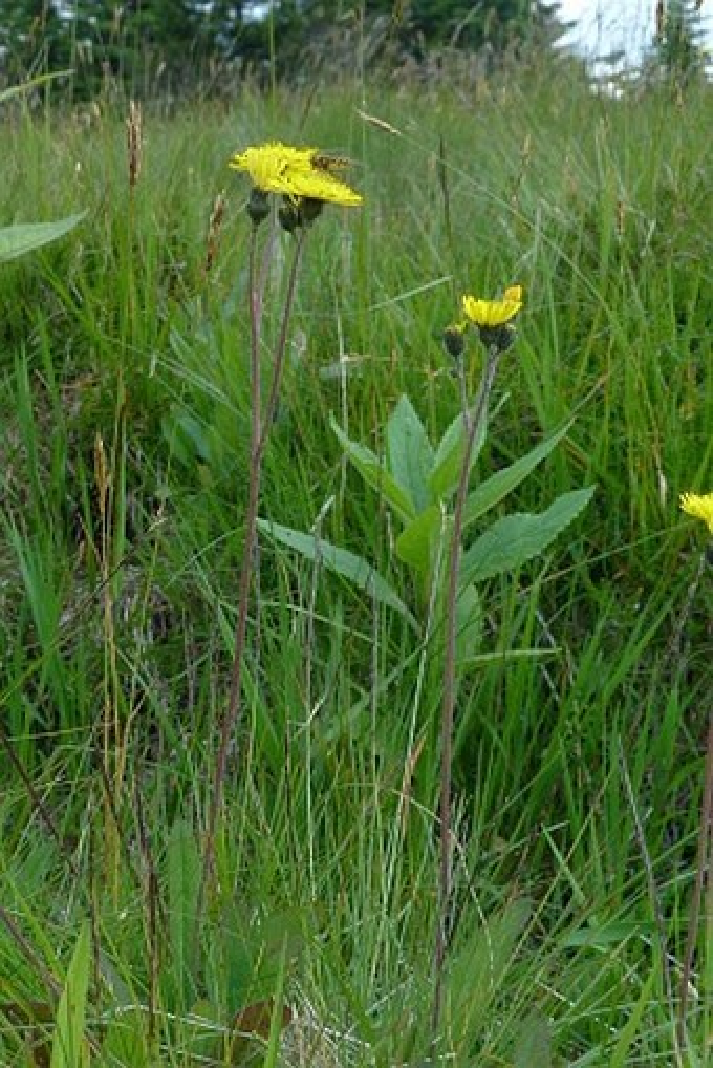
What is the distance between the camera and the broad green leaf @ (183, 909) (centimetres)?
81.1 centimetres.
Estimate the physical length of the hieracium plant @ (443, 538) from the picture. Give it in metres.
0.321 metres.
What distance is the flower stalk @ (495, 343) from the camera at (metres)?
0.716 metres.
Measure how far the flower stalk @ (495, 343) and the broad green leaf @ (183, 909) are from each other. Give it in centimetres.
24.2 centimetres.
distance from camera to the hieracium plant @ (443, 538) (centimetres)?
98.0 centimetres.
